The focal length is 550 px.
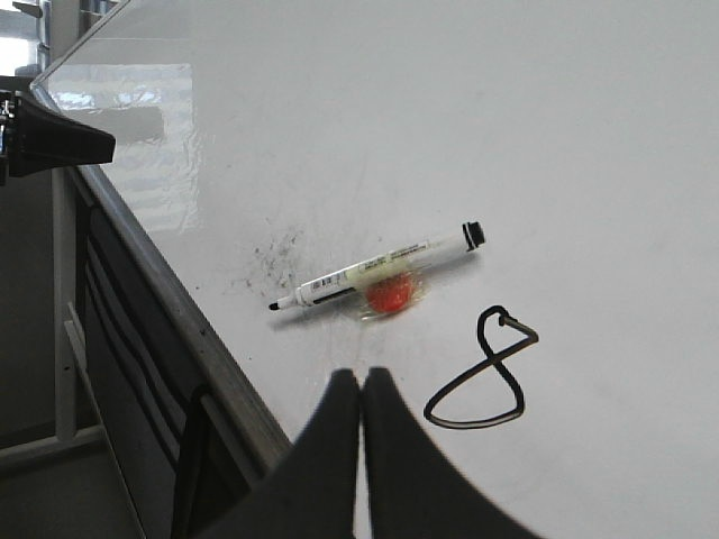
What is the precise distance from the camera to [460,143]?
36.1 cm

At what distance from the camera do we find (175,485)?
0.556m

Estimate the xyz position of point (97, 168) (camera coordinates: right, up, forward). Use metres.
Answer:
(-0.282, 0.094, 0.585)

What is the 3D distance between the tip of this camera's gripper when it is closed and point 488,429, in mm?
163

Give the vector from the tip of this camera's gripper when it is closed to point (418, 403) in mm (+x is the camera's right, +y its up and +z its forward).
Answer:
(27, -44, 167)

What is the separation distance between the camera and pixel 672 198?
0.894ft

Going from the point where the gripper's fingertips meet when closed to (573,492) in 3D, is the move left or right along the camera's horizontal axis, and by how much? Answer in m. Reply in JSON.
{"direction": "right", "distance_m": 0.087}

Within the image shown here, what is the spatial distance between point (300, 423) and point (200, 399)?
213 millimetres

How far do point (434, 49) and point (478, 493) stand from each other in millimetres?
396

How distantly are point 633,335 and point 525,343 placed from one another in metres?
0.048

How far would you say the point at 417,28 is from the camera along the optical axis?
44.0 centimetres

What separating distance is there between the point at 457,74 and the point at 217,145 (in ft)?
0.759

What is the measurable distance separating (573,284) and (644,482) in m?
0.094

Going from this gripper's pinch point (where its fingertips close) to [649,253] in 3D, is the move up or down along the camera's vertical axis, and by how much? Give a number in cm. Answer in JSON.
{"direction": "up", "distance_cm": 3.4}

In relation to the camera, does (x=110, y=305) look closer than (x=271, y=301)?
No

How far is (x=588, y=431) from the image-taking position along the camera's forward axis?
240 millimetres

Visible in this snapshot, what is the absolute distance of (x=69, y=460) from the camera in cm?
119.0

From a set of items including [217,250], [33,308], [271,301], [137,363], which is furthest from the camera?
[33,308]

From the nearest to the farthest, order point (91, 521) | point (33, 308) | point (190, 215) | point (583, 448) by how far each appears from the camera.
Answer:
point (583, 448)
point (190, 215)
point (33, 308)
point (91, 521)

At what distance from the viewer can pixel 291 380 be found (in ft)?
1.080

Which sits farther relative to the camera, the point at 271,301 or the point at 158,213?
the point at 158,213

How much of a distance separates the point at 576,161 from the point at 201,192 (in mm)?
308

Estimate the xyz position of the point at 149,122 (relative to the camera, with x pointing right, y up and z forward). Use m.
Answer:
(-0.228, 0.144, 0.591)

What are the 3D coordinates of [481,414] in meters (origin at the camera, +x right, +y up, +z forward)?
(0.057, -0.076, 0.266)

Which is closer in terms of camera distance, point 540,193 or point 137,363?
point 540,193

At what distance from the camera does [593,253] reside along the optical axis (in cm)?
27.9

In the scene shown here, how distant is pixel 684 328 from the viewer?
0.241 metres
